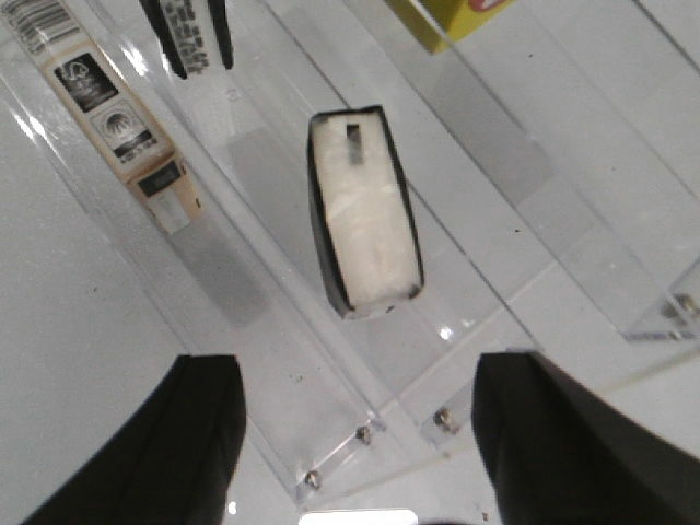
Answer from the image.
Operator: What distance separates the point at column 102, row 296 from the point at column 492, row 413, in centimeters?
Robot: 23.4 centimeters
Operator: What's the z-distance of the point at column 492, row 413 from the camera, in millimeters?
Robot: 99 millimeters
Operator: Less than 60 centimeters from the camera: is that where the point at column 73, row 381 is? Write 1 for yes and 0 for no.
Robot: 1
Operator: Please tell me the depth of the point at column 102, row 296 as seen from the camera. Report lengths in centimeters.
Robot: 27.7 centimeters
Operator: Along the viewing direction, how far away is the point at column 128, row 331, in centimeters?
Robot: 27.5 centimeters
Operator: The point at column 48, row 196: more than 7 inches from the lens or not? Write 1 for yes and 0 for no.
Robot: 1
